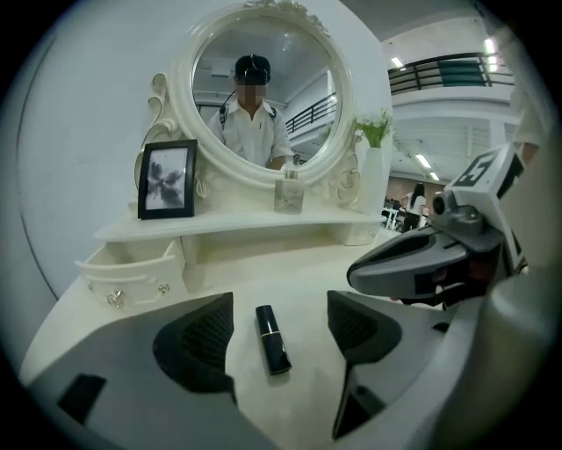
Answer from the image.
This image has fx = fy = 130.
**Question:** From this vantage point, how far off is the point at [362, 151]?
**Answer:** Roughly 374 millimetres

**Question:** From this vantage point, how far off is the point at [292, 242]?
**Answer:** Roughly 366 millimetres

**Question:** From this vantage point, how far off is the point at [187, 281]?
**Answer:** Roughly 187 millimetres

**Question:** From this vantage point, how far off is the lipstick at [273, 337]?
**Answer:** Roughly 111 millimetres

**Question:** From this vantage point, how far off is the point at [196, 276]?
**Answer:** Roughly 203 millimetres

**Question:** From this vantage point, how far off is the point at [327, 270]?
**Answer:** Roughly 259 millimetres

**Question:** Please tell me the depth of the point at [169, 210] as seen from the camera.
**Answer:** Roughly 201 millimetres

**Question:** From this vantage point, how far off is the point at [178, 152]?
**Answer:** Roughly 201 millimetres

